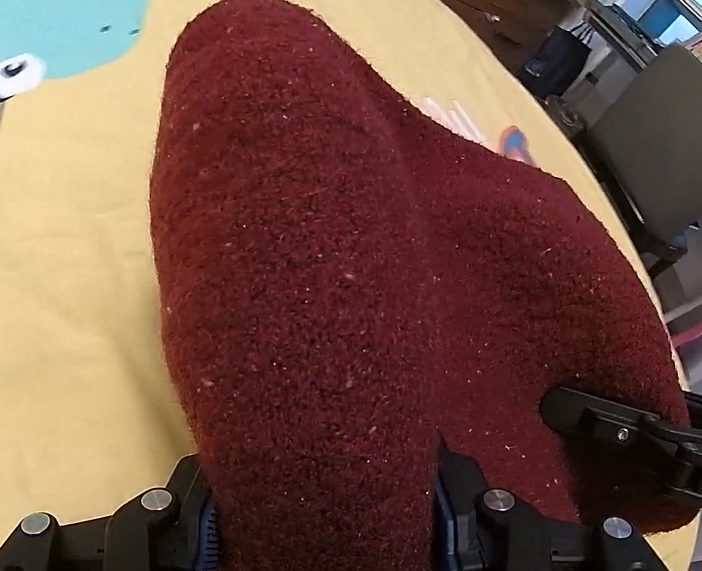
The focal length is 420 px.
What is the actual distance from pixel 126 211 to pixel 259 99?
0.725 ft

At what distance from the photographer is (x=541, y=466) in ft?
0.41

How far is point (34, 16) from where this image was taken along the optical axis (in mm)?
309

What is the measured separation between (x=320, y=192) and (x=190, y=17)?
470 millimetres

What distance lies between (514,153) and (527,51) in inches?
62.09

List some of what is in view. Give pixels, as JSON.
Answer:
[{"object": "grey chair", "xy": [671, 134]}, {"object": "dark red knitted garment", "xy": [342, 285]}]

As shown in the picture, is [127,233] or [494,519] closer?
[494,519]

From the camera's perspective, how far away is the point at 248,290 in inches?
2.97

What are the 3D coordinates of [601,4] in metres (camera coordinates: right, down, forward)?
(0.953, -1.060, 1.112)

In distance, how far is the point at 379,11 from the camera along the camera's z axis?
0.61 meters

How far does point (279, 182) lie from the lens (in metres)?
0.08

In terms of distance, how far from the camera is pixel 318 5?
1.743 ft

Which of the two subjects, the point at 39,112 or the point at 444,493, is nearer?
the point at 444,493

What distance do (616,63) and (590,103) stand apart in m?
0.27

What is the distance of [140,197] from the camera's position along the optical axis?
0.27 m

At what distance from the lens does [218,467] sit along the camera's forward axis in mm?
71

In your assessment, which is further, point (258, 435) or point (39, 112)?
point (39, 112)

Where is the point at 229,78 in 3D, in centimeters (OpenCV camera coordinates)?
(-2.6, -4.7, 8.4)
